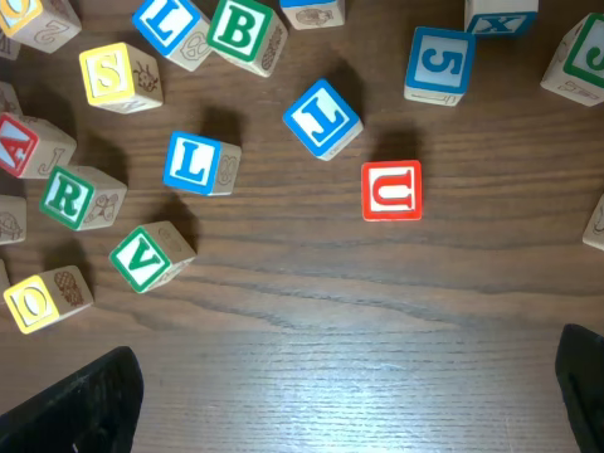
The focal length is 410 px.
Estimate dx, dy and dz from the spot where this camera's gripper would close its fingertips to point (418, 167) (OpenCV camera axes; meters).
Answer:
(0.051, -0.064, 0.106)

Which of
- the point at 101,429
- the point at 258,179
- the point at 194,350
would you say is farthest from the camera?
the point at 194,350

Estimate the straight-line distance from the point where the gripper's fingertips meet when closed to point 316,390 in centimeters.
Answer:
17.7

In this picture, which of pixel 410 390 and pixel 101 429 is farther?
pixel 410 390

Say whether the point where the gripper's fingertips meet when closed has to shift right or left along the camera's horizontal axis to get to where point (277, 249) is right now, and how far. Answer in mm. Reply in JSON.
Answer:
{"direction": "left", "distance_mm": 23}

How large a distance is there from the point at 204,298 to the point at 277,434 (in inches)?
3.94

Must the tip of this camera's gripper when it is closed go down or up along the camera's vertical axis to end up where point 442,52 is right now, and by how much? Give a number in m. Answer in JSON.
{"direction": "up", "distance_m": 0.120}

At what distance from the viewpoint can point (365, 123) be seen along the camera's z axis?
0.23 meters

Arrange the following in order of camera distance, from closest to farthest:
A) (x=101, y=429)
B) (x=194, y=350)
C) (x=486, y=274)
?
(x=101, y=429) → (x=486, y=274) → (x=194, y=350)

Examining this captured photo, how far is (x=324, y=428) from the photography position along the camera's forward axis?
0.848ft

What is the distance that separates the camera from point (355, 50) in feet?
0.76

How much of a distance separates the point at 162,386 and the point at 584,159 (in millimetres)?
295

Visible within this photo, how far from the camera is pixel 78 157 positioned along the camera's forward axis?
0.28 m

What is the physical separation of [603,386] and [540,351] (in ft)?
0.57

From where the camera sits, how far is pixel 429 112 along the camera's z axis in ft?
0.74

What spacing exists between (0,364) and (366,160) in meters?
0.30

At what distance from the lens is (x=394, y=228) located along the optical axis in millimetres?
236

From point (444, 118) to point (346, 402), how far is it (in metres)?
0.18

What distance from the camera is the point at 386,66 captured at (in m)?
0.23

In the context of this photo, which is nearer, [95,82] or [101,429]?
[101,429]

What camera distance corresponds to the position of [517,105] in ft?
0.70

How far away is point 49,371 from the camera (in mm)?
302

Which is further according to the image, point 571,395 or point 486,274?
point 486,274

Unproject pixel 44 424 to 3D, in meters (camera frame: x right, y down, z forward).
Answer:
(-0.041, 0.032, 0.069)

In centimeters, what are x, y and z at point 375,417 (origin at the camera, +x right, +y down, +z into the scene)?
(4.6, 11.8, 25.0)

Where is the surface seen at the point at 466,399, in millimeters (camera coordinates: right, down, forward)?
(98, 104, 236)

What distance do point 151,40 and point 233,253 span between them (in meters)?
0.13
